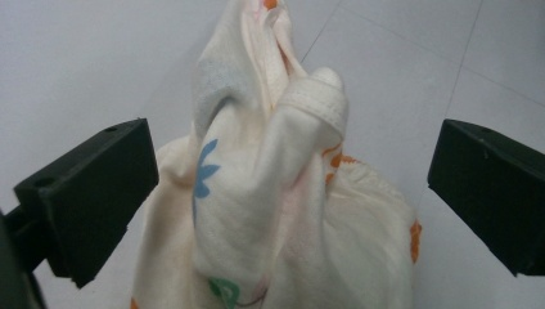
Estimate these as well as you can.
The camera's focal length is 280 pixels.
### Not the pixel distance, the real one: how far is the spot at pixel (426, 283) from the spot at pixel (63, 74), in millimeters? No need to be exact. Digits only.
210

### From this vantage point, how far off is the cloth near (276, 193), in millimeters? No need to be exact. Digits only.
87

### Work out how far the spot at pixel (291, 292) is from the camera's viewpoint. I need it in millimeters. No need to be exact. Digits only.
80

